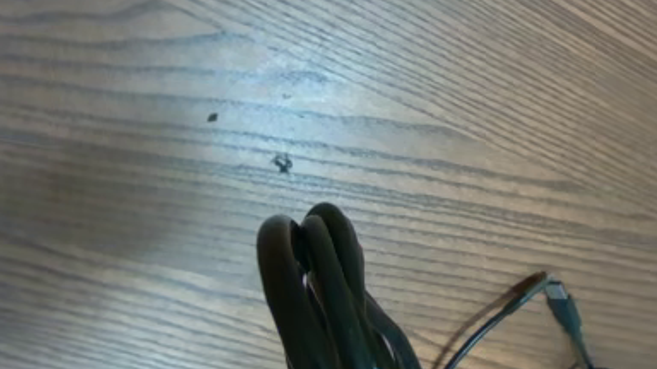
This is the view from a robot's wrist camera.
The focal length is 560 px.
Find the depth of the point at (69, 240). 27.1 centimeters
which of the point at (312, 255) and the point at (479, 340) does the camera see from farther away the point at (479, 340)
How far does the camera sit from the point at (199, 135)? 28.1 centimeters
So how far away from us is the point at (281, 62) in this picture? 28.8 centimeters
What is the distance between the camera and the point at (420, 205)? 32.0 centimeters
